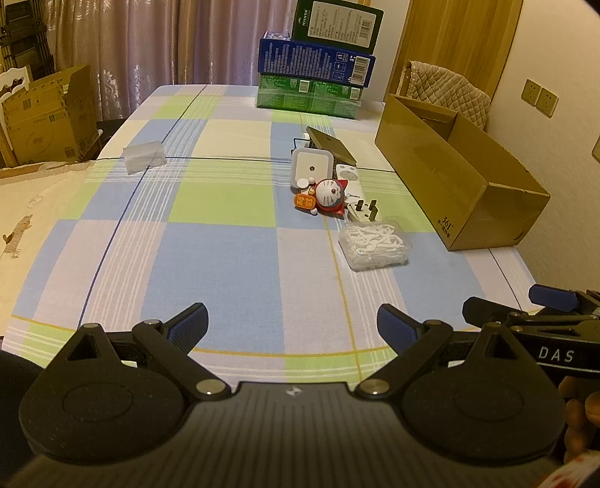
Depth estimate for the surface at (130, 83), please. A rough figure will do. -> Around 53 in.
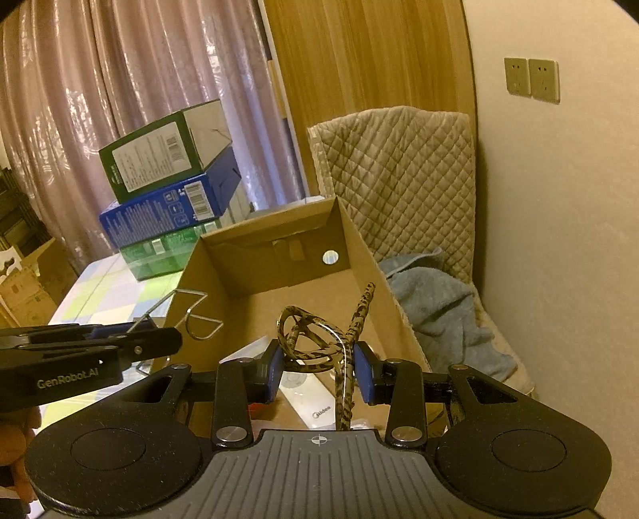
Depth estimate for the surface at (123, 276), please. A rough figure will do. -> Around 26 in.
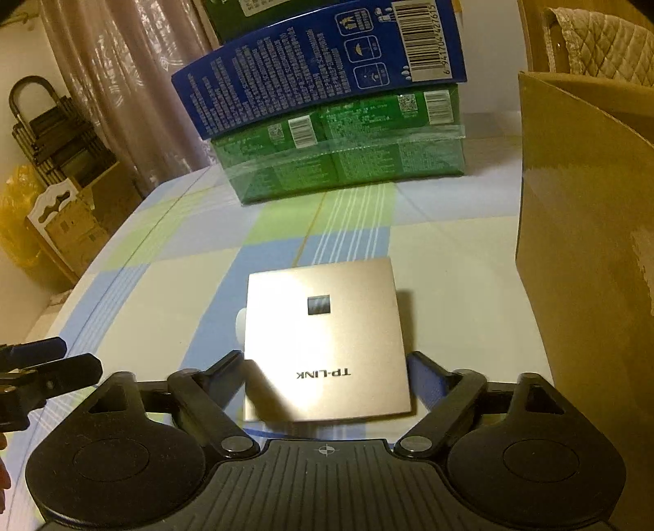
Depth estimate for the surface at (214, 146), please. A rough figure will do. -> Around 12 in.
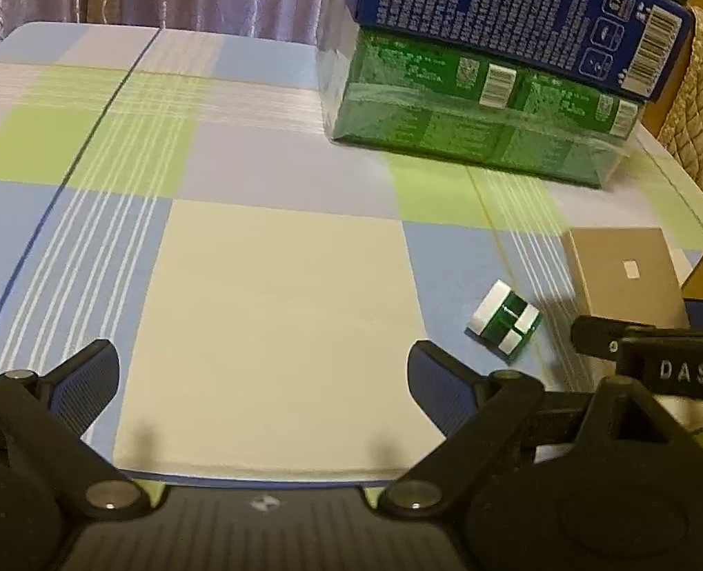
Depth estimate for the surface at (87, 301), please. A rough figure will do. -> Around 9 in.
